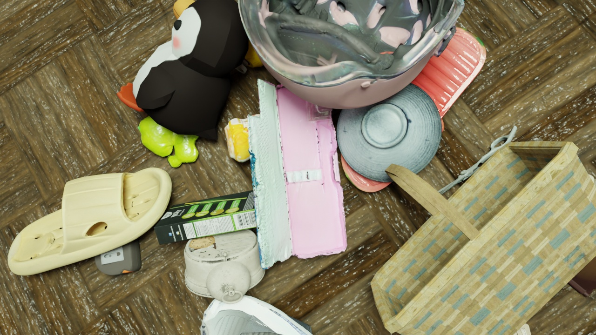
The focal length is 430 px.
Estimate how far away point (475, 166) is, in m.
0.575
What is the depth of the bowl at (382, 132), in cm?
53.9
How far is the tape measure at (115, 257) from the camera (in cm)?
60.8
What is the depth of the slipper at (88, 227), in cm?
58.7
